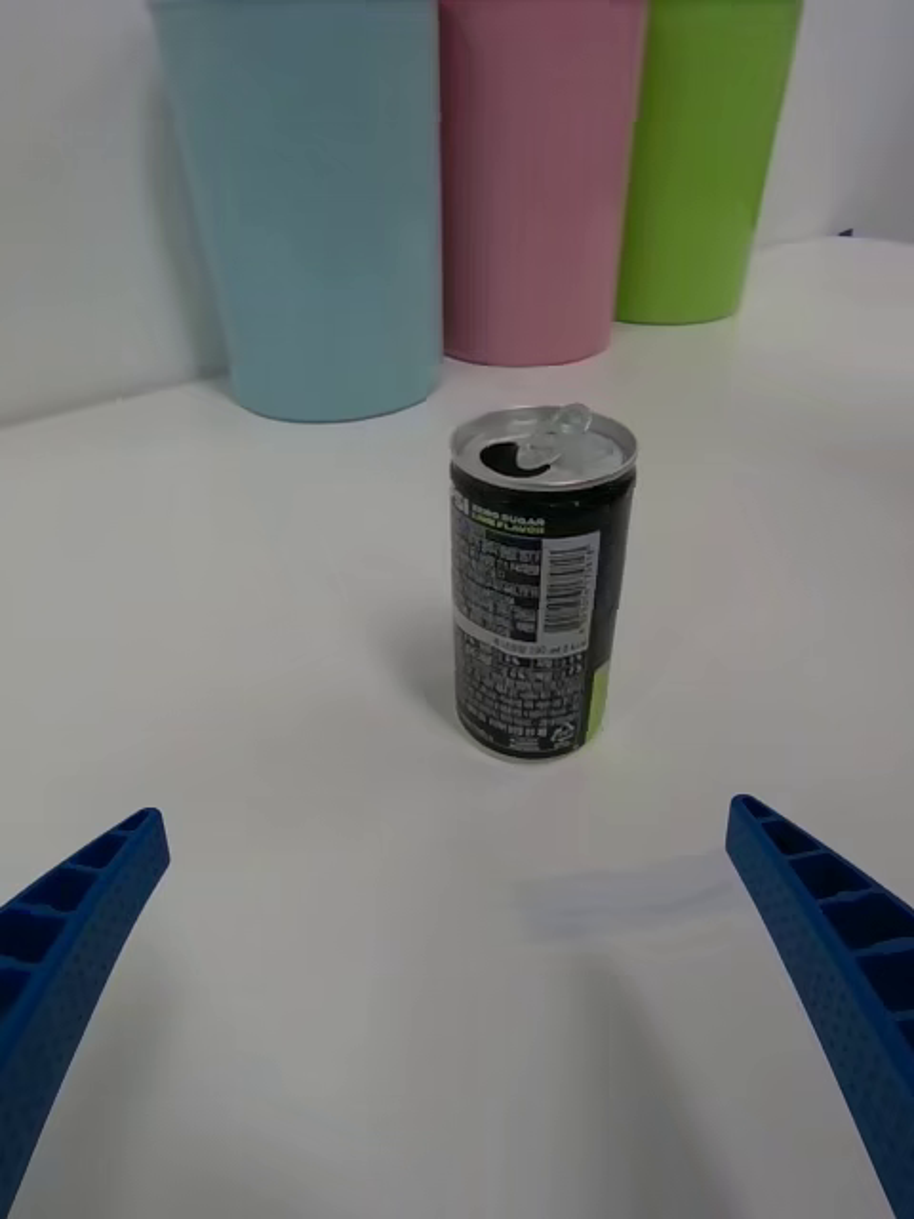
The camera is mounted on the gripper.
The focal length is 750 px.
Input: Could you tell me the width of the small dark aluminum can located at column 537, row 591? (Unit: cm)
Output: 5.0
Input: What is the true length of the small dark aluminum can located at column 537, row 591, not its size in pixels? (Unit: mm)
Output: 112
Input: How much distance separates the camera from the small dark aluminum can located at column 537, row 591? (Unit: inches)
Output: 8.2
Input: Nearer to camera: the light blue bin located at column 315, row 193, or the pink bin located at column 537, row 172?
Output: light blue bin
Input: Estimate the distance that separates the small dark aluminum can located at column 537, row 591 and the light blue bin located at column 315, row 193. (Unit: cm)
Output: 32.0
